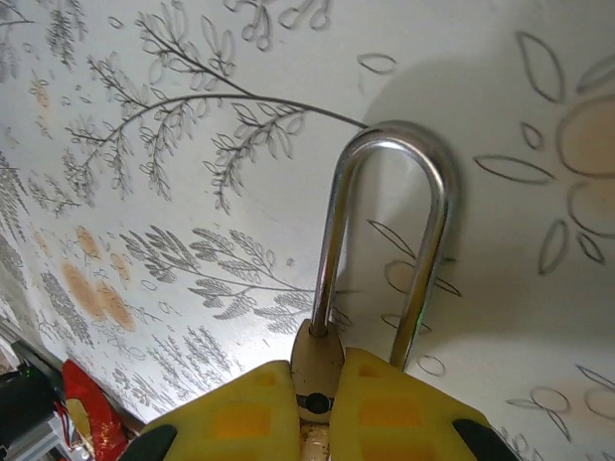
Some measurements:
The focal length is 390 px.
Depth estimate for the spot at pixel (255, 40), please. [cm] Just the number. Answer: 7.7
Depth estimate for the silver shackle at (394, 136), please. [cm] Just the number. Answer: 6.6
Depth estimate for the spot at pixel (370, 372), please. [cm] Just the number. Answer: 8.0
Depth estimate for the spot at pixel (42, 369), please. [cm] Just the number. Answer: 43.1
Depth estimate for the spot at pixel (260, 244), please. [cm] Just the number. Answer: 10.5
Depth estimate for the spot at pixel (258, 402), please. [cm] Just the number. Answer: 7.1
